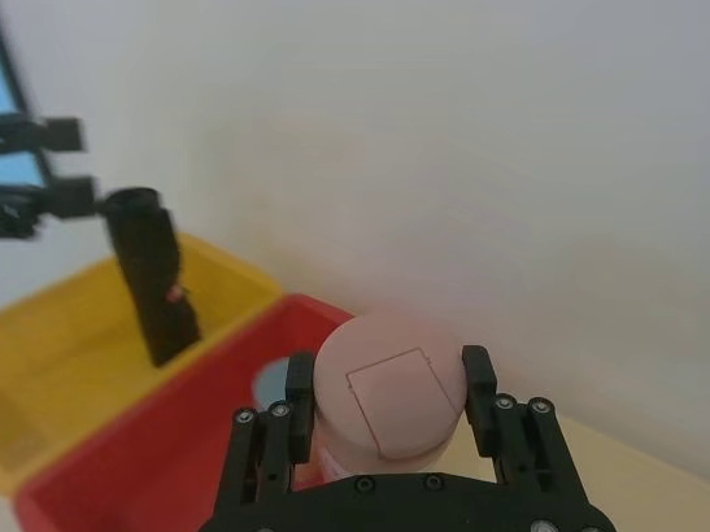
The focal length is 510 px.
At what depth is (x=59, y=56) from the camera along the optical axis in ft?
2.009

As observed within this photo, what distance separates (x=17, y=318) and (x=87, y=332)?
0.063 metres

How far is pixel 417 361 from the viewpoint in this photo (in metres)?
0.162

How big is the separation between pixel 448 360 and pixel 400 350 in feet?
0.051

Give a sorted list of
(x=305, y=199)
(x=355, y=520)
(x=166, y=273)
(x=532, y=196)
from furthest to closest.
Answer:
(x=305, y=199) → (x=166, y=273) → (x=532, y=196) → (x=355, y=520)

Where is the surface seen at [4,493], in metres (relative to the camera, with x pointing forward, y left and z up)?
(0.306, 0.206, -0.134)

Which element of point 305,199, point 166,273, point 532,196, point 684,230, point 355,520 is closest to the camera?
point 355,520

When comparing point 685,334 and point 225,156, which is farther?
point 225,156

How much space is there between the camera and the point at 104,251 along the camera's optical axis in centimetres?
63.3

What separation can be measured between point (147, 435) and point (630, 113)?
35.3 cm

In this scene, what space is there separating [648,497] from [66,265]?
62.1cm

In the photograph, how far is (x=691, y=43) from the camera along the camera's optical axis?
0.232 metres

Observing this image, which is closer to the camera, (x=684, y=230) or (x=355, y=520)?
(x=355, y=520)

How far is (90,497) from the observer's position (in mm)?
320

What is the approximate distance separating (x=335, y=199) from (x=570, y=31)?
250mm

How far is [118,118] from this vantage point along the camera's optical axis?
0.611 meters

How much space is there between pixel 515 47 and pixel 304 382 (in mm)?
240

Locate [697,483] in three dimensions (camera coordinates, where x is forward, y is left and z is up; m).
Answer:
(0.333, -0.227, -0.144)

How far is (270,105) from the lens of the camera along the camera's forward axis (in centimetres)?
46.0

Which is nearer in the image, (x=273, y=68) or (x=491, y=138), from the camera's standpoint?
(x=491, y=138)

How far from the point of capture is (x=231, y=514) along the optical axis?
108 millimetres

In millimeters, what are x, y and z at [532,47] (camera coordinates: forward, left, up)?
(286, -102, 126)

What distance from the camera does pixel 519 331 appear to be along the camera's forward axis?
0.390 metres
